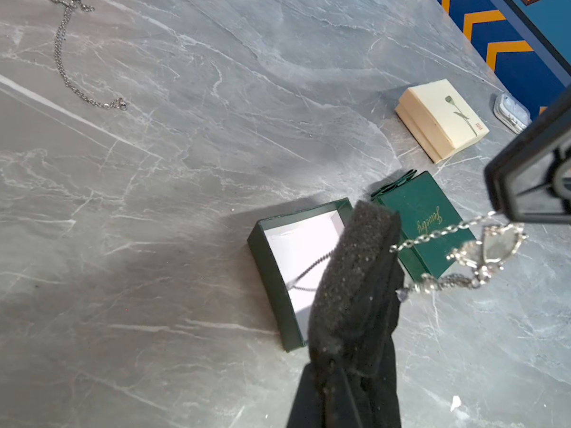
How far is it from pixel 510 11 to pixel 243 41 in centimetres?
56.7

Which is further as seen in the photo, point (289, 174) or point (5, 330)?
point (289, 174)

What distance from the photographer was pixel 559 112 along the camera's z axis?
81 mm

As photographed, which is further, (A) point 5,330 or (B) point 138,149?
(B) point 138,149

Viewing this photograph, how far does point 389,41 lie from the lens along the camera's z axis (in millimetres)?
461

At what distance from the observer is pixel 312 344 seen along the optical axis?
0.317ft

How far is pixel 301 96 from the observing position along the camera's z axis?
0.341 m

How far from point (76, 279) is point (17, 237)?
0.040 meters

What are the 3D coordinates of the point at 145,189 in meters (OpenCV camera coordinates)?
(-0.098, -0.018, 0.243)

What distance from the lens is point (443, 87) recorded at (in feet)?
1.252

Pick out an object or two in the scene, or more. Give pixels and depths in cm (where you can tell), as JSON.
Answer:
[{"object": "loose chain", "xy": [59, 49]}, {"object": "cream box", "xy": [440, 119], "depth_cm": 34.8}, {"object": "silver necklace", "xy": [490, 249]}, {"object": "open green jewelry box", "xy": [273, 264], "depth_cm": 21.5}]

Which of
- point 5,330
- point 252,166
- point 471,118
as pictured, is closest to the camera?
point 5,330

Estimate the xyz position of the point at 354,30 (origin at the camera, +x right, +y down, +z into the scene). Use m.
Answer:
(0.101, -0.248, 0.440)

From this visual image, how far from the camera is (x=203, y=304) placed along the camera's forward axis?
222mm

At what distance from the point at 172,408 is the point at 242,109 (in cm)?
22.5

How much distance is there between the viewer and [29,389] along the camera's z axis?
0.594 ft

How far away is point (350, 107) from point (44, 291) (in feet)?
1.015

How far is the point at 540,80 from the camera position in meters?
0.549
